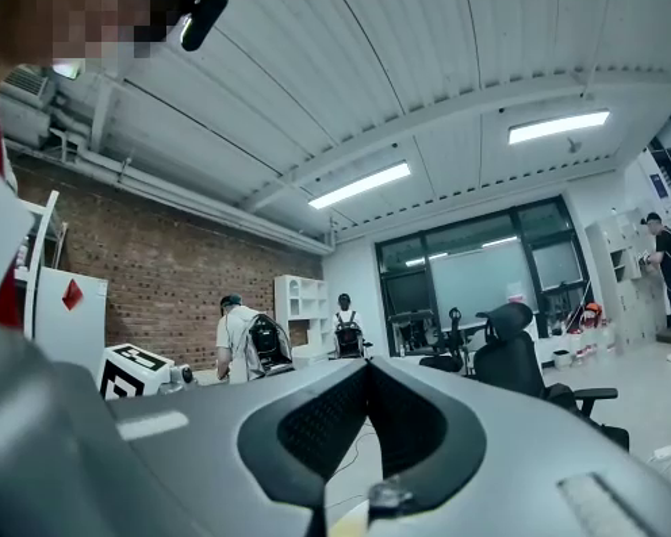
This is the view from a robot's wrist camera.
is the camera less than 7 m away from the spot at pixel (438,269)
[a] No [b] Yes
b
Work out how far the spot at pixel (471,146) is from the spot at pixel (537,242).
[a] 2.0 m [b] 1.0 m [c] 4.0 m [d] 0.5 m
a
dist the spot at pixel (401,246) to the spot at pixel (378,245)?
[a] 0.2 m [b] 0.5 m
b
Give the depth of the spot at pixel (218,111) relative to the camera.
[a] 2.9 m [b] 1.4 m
b
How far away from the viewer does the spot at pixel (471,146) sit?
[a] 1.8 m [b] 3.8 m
a
